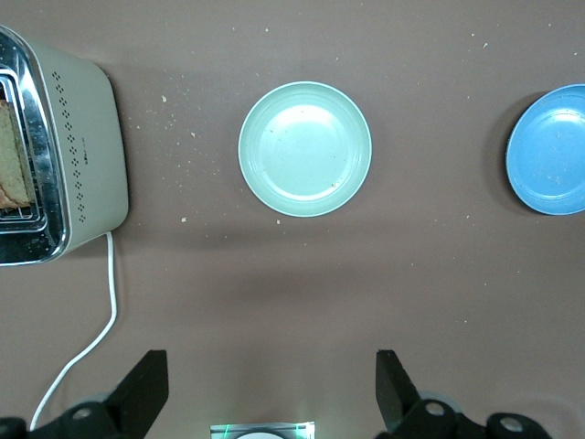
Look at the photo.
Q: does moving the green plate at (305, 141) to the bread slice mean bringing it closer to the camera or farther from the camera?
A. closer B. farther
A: A
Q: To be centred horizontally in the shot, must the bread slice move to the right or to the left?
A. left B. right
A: B
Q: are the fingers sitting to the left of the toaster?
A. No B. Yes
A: A
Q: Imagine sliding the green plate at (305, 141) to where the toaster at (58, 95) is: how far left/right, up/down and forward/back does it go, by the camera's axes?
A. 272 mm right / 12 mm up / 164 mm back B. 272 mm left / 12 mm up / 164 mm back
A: B
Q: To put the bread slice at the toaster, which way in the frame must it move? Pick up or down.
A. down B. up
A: B
